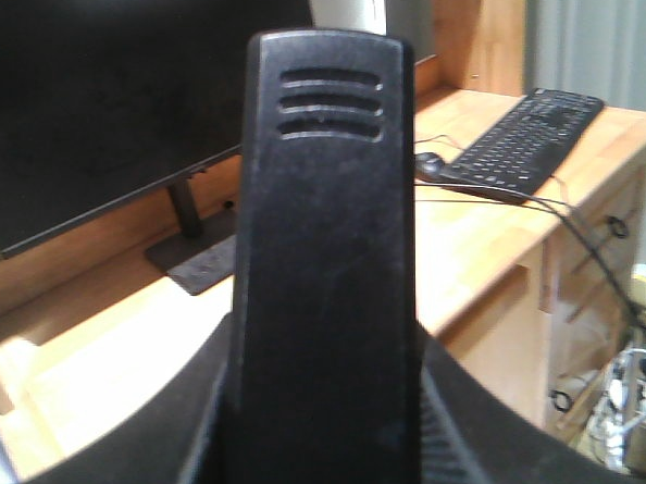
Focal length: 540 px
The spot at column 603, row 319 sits 1160 millimeters from the camera.
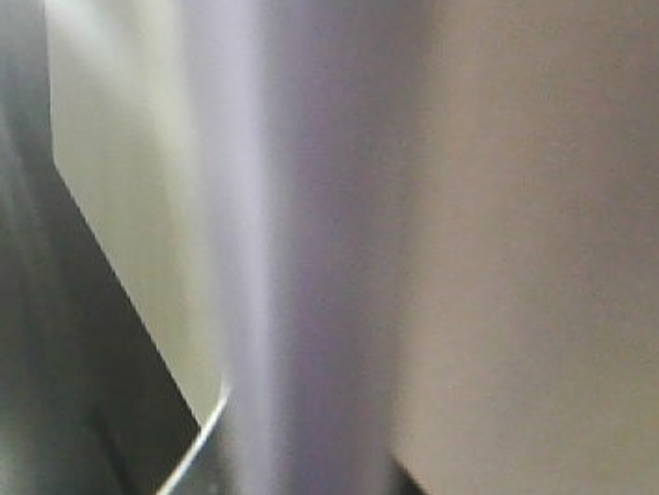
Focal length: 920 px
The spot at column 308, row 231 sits 210 millimeters from the camera.
